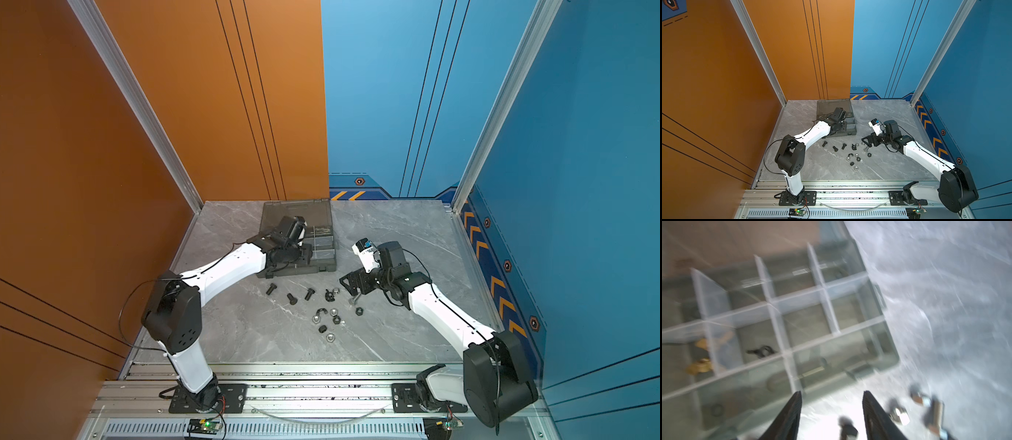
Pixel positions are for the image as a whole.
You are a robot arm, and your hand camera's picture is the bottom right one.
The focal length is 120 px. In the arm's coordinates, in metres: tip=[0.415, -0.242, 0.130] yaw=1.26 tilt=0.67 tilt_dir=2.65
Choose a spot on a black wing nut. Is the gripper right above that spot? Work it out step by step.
Black wing nut: at (761, 351)
Spot straight below the gripper: (821, 375)
Gap right in the picture ≈ -0.096 m
Gap up in the picture ≈ 0.036 m
Picture right, in the arm's axes = (cos(yaw), sin(yaw)) = (cos(1.26), sin(1.26)) = (0.306, 0.952)
Picture up, in the arm's axes = (-sin(yaw), cos(yaw)) = (-0.952, 0.306)
Move = gap right × picture right + gap up × picture up = -0.096 × (0.306, 0.952) + 0.036 × (-0.952, 0.306) = (-0.064, -0.080) m
New position = tip + move = (0.415, -0.242) + (-0.064, -0.080) = (0.351, -0.322) m
Length of the move = √((-0.064)² + (-0.080)²) = 0.102 m
Lined up (within 0.02 m)? 0.102 ≥ 0.02, so no
